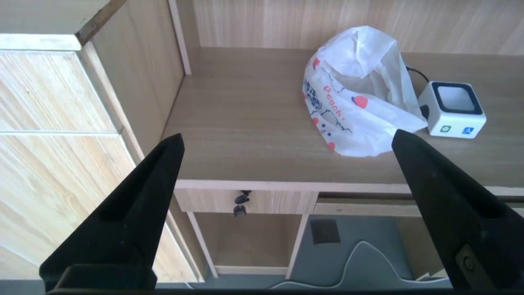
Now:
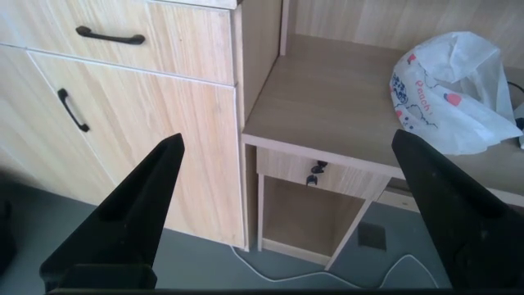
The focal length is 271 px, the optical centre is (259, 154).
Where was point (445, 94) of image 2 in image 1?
[353, 97]
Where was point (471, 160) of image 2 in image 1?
[387, 159]
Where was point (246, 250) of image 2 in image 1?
[201, 281]
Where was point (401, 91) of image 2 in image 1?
[314, 96]
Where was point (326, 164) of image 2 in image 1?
[250, 192]
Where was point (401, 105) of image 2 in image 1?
[316, 112]
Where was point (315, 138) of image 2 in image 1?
[232, 166]
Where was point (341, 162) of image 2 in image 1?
[265, 188]
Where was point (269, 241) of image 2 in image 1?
[223, 267]
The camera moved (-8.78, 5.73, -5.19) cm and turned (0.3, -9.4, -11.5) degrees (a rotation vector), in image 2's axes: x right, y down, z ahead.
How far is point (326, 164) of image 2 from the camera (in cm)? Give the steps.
Same point in image 1: (250, 192)
Lens distortion: small
With the camera's turn undone = (250, 192) rotated by (-0.3, 9.4, 11.5) degrees = (287, 196)
Parallax in x = 287 − 326 = -39 px
Pixels from centre = 287 − 259 = 28 px
Depth = (focal length × move right − pixels from centre × move ahead) ÷ parallax = (271 × (-8.78) − 28 × (-5.19)) ÷ (-39) = (-2379.38 − (-145.32)) ÷ (-39) = -2234.06 ÷ (-39) = 57.3 cm
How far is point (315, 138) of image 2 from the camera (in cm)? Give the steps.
Same point in image 1: (232, 166)
Lens distortion: small
With the camera's turn undone = (232, 166) rotated by (-0.3, 9.4, 11.5) degrees = (274, 166)
Parallax in x = 274 − 315 = -41 px
Pixels from centre = 274 − 259 = 15 px
Depth = (focal length × move right − pixels from centre × move ahead) ÷ parallax = (271 × (-8.78) − 15 × (-5.19)) ÷ (-41) = (-2379.38 − (-77.85)) ÷ (-41) = -2301.53 ÷ (-41) = 56.1 cm
